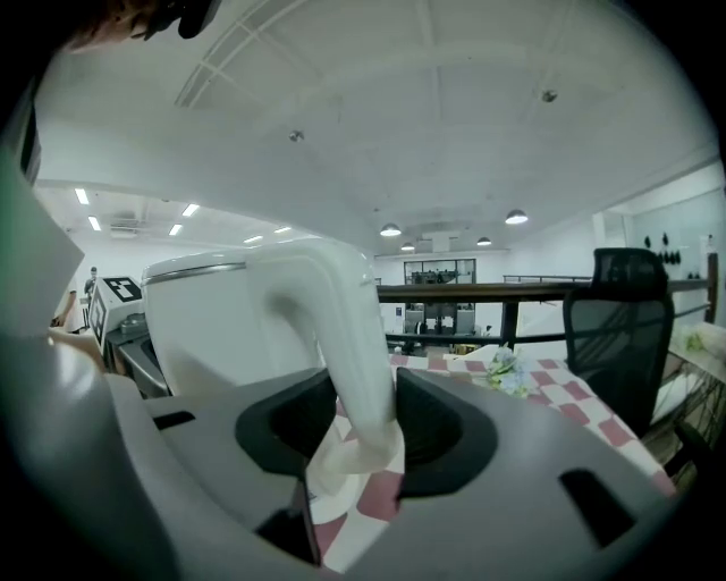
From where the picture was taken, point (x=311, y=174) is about 3.11 m away.
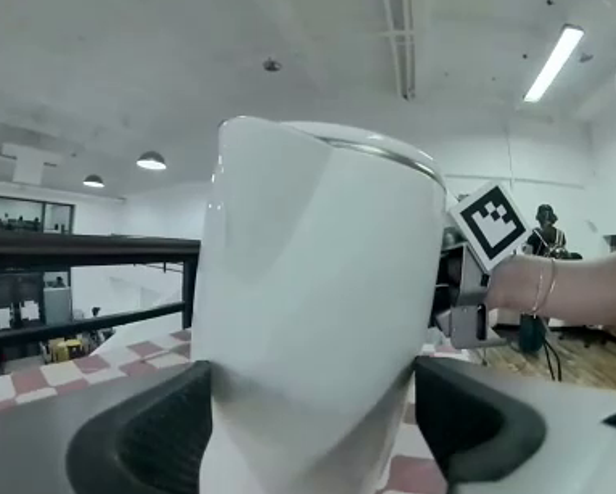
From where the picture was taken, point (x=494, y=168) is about 2.86 m away.
